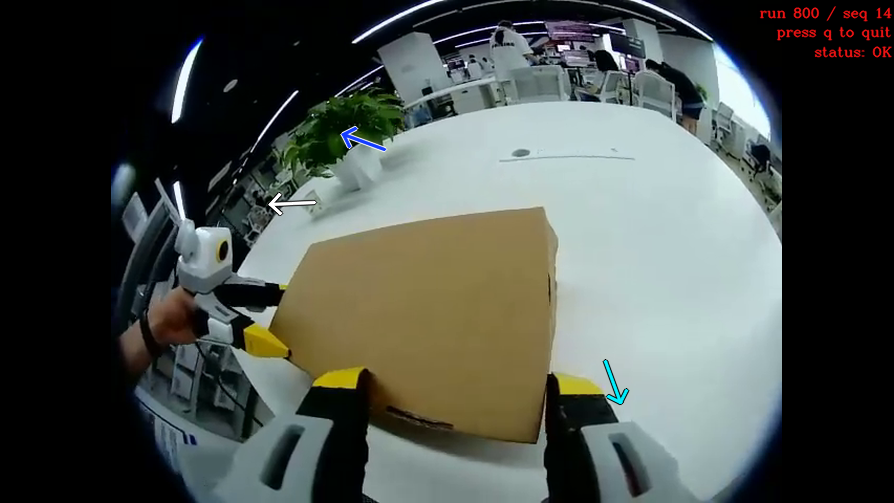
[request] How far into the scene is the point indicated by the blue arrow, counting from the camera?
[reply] 43.1 centimetres.
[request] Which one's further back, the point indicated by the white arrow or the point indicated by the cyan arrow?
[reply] The point indicated by the white arrow.
